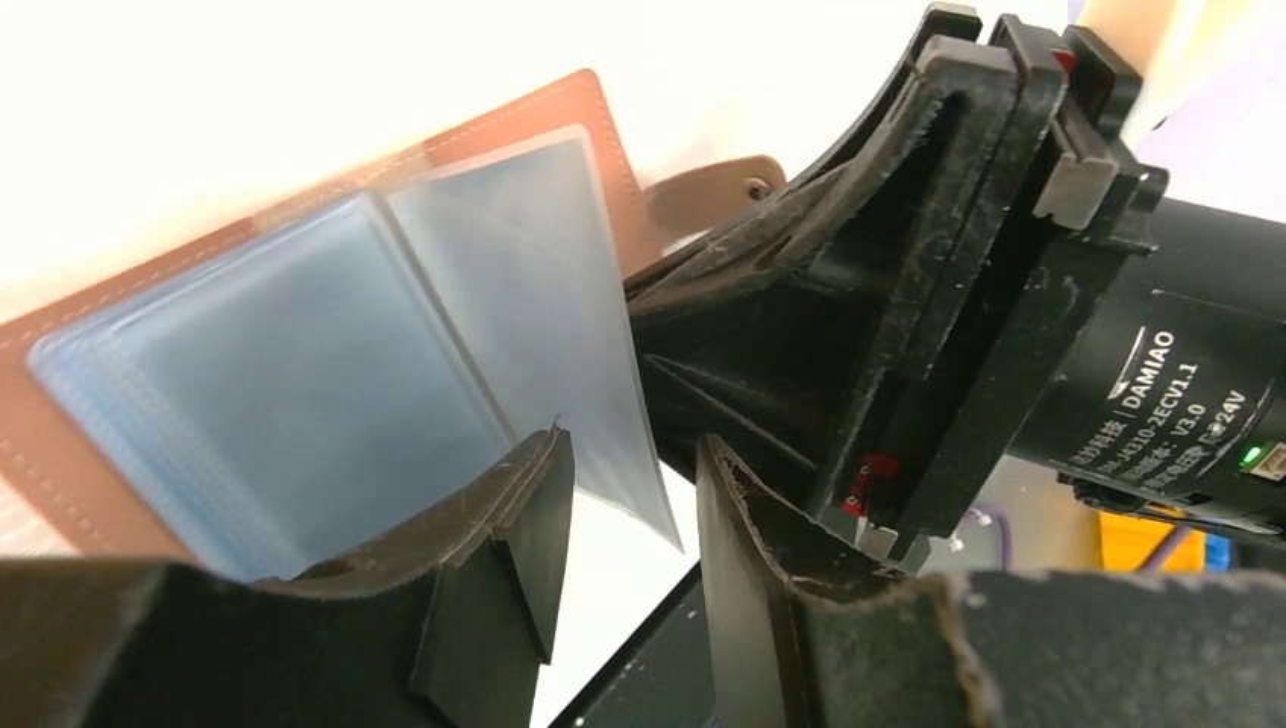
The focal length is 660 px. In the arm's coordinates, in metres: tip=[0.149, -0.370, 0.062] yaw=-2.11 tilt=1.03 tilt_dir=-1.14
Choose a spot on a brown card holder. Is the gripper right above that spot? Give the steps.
Brown card holder: at (55, 469)
Spot straight below the gripper: (513, 415)
Offset right in the image ≈ -0.098 m
Offset up in the image ≈ 0.000 m
Image right, in the arm's axes = (cos(yaw), sin(yaw)) = (cos(-2.11), sin(-2.11)) = (-0.513, -0.858)
Image up, in the arm's axes = (-sin(yaw), cos(yaw)) = (0.858, -0.513)
Move = offset right · image right + offset up · image up = -0.098 · (-0.513, -0.858) + 0.000 · (0.858, -0.513) = (0.050, 0.084) m
Target = tip + move = (0.149, -0.370) + (0.050, 0.084) = (0.199, -0.286) m
Distance to move = √(0.050² + 0.084²) = 0.098 m
Lined up (within 0.02 m)? 0.098 ≥ 0.02, so no
